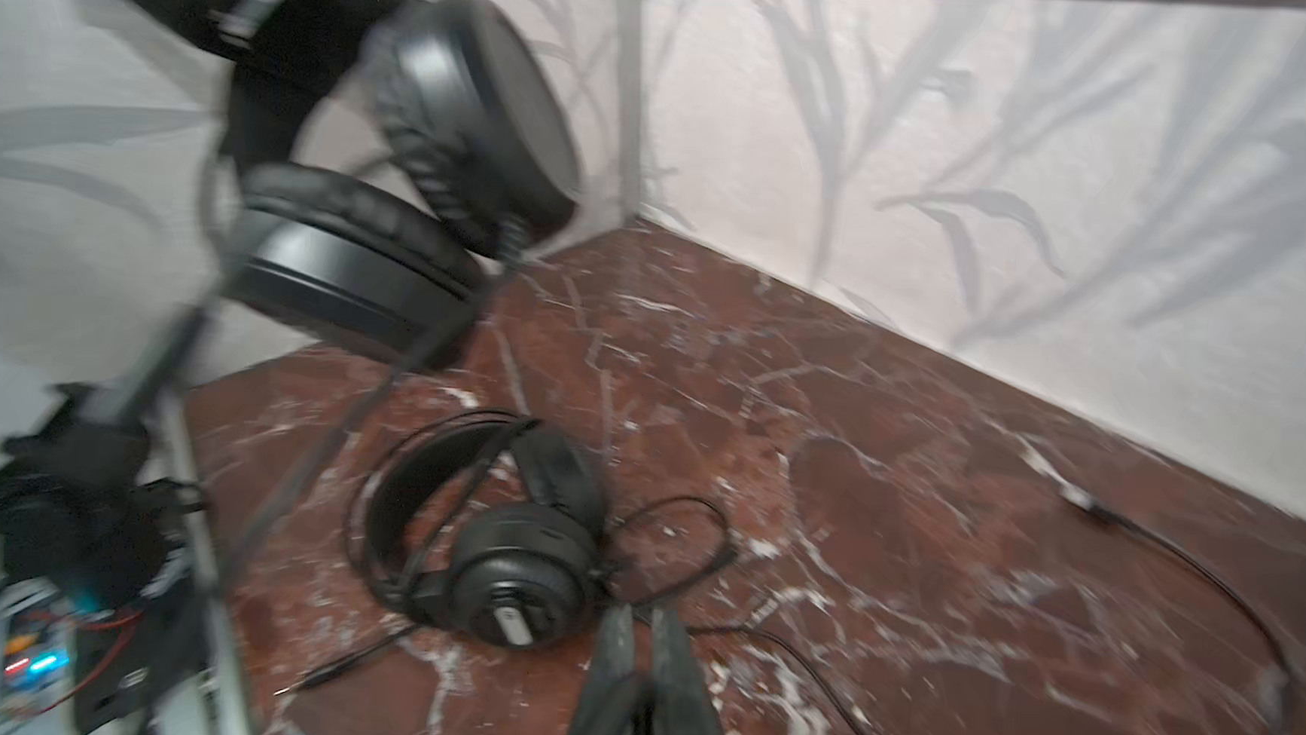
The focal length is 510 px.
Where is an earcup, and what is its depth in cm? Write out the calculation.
Position in the image: (319, 197)
Opposite edges: (359, 244), (381, 190)
Apparent span = √((381 − 359)² + (244 − 190)²) = 58 px
True span ≈ 2.1 cm
Depth = focal length × true span ÷ apparent span = 510 × 2.1 ÷ 58 = 18.5 cm
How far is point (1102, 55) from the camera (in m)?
0.46
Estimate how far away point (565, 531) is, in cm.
32.9
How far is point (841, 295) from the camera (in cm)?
73.9
